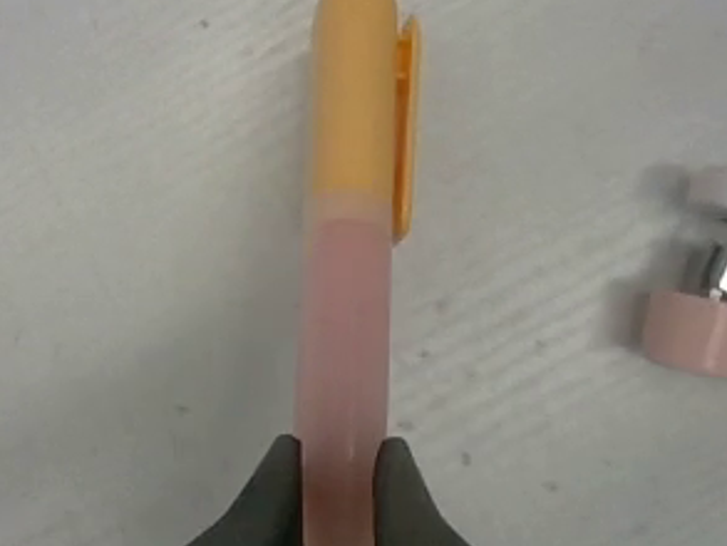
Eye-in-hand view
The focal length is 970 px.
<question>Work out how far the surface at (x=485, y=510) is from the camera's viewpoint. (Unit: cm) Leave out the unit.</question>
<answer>21.0</answer>
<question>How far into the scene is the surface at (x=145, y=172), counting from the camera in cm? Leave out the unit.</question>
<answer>19.9</answer>
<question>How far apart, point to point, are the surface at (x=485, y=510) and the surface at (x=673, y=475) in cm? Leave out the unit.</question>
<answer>4.4</answer>
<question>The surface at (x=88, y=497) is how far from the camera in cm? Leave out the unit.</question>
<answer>20.2</answer>
